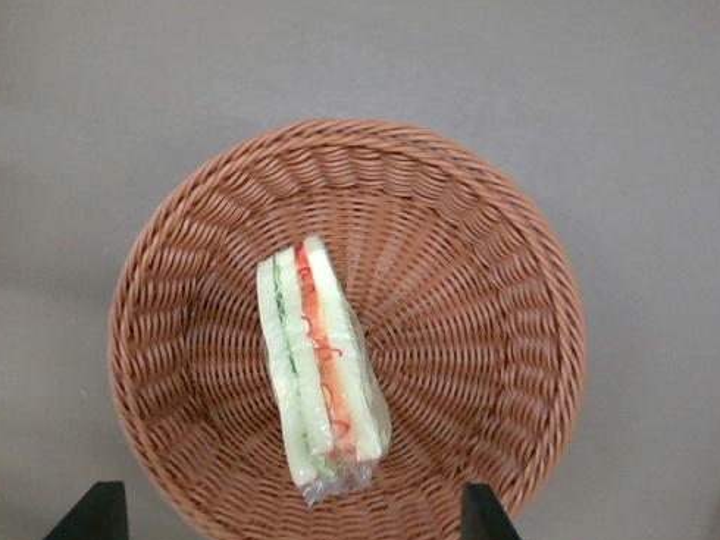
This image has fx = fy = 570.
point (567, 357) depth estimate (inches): 13.5
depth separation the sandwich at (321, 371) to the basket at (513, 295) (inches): 2.9
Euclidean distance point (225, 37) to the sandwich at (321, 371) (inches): 9.1
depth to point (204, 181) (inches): 13.1
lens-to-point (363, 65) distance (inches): 15.1
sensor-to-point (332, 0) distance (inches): 15.0
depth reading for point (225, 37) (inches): 15.0
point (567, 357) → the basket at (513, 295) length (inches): 2.1
